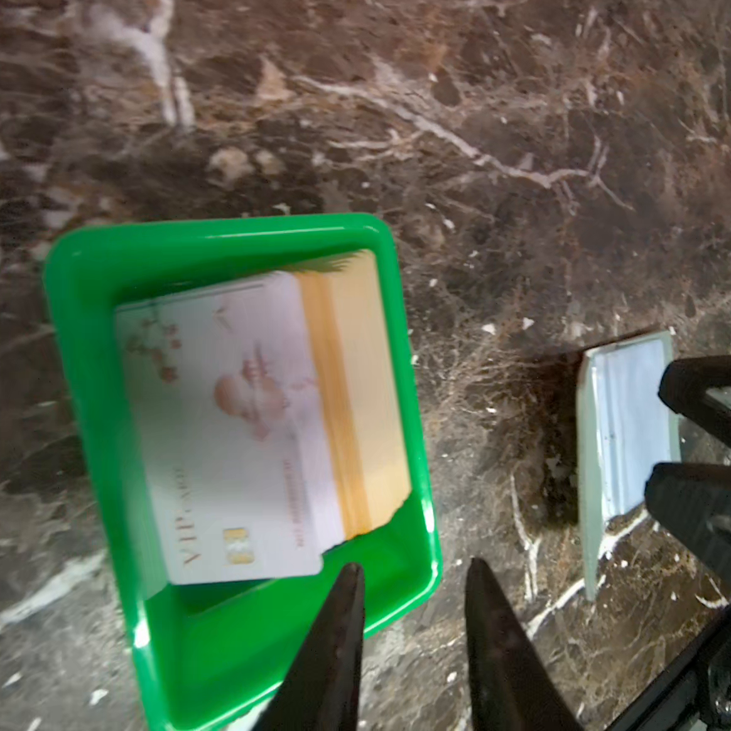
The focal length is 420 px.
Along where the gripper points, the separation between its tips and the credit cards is 4.6 cm.
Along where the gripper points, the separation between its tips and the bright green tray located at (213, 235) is 5.9 cm.
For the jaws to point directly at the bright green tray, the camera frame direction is up.
